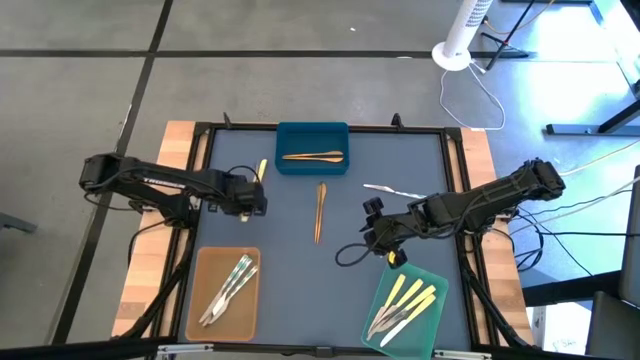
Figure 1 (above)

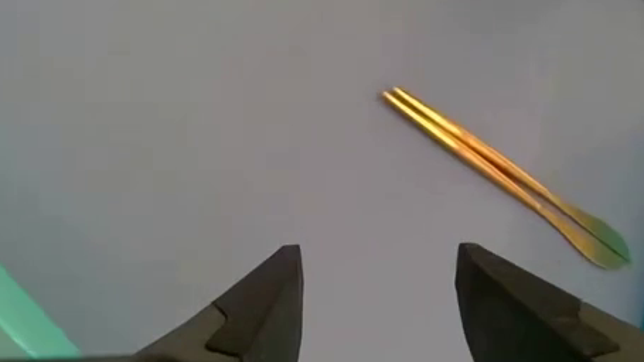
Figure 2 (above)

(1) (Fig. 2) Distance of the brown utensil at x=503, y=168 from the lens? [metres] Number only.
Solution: 0.306
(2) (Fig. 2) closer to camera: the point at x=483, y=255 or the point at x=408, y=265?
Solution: point at x=483, y=255
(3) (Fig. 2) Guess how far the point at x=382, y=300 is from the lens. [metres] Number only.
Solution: 0.272
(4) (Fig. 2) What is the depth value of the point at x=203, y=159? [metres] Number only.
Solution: 0.260
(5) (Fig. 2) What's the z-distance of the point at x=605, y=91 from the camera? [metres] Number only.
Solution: 0.348
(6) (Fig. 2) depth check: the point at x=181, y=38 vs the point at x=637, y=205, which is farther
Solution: point at x=637, y=205
